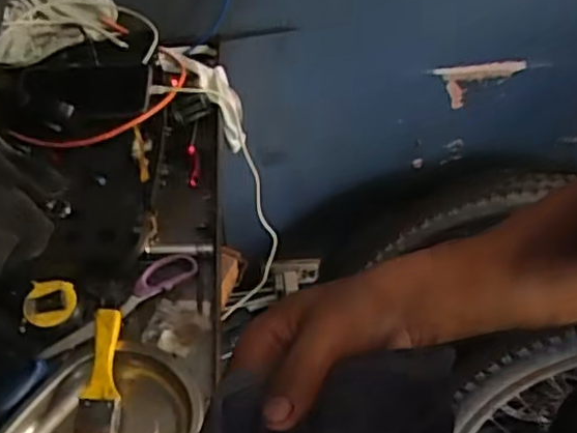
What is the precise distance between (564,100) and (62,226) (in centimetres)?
77.8

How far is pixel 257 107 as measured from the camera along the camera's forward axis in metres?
1.06

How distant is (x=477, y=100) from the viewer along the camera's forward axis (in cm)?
107.5

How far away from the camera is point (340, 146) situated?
1172 mm

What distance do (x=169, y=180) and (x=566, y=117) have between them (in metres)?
0.66

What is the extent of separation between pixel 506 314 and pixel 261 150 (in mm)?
706

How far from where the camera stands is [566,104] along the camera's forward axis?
108.7cm

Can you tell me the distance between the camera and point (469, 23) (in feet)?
3.59

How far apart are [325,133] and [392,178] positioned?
0.16 m

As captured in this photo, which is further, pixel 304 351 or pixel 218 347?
pixel 218 347

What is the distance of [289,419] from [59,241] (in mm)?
436

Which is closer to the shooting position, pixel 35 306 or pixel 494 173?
pixel 35 306

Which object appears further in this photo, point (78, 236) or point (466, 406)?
point (466, 406)

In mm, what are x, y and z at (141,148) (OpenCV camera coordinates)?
(-179, -82, 833)

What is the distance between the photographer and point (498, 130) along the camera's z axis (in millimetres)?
1125

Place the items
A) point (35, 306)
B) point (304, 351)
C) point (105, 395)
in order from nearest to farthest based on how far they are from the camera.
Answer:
point (304, 351)
point (105, 395)
point (35, 306)

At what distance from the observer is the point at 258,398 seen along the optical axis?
0.34 metres

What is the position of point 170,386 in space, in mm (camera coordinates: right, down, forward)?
(-107, 154, 617)

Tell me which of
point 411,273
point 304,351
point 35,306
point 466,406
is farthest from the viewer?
point 466,406

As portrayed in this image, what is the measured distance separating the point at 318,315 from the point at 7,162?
0.47 metres

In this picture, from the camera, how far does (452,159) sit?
117.6cm

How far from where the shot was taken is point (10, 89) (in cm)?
76.0

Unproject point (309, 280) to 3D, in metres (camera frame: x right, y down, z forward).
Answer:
(0.042, 0.130, 1.412)
